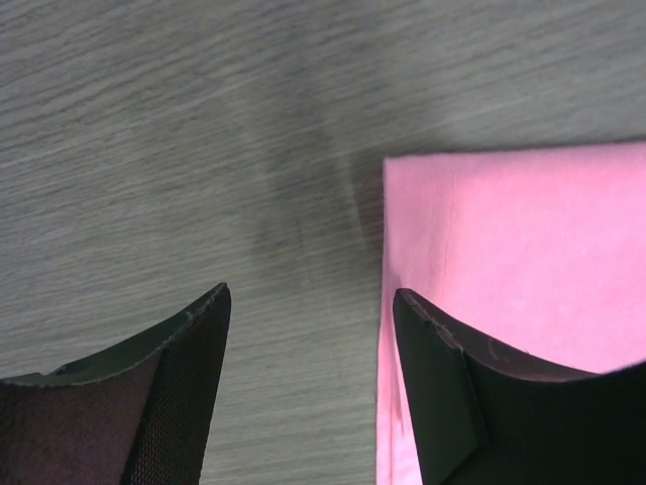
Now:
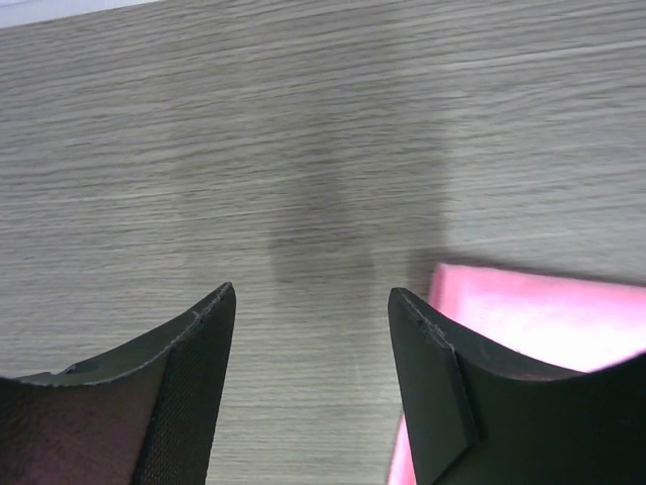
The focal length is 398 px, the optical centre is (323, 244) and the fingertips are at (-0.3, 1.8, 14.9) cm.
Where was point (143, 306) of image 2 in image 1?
[95, 267]
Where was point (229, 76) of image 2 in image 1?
out of view
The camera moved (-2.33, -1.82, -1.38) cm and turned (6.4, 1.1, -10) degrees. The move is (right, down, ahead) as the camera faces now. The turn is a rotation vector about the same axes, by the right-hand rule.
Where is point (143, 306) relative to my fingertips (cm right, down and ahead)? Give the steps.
Same point in image 1: (95, 267)
Lens distortion: small
With the camera's turn undone = (95, 267) rotated by (-6.4, -1.1, 10) degrees = (79, 271)
Parallax in x = 79 - 143 = -64 px
Pixels from centre = 79 - 323 = -244 px
Depth = (focal length × move right - pixels from centre × move ahead) / parallax = (398 × (-2.33) - (-244) × (-1.38)) / (-64) = (-927.34 - 336.72) / (-64) = -1264.06 / (-64) = 19.8 cm
Right of the camera = (x - centre x) × depth / focal length = (143 - 323) × 19.8 / 398 = -9.0 cm
Down from the camera = (y - centre y) × depth / focal length = (306 - 244) × 19.8 / 398 = 3.1 cm
From the fingertips = (right, down, depth) - fingertips = (-9.0, 3.1, 19.8) - (-0.3, 1.8, 14.9) = (-8.7, 1.3, 4.9) cm
Would the fingertips close on that exact spot? no
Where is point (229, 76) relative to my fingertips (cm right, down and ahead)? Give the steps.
Same point in image 1: out of view, so can't triangulate
Estimated depth ≈ 16.8 cm
Right of the camera = (x - centre x) × depth / focal length = (229 - 323) × 16.8 / 398 = -4.0 cm
Down from the camera = (y - centre y) × depth / focal length = (76 - 244) × 16.8 / 398 = -7.1 cm
From the fingertips = (right, down, depth) - fingertips = (-4.0, -7.1, 16.8) - (-0.3, 1.8, 14.9) = (-3.7, -8.9, 1.9) cm
Would the fingertips close on that exact spot? no
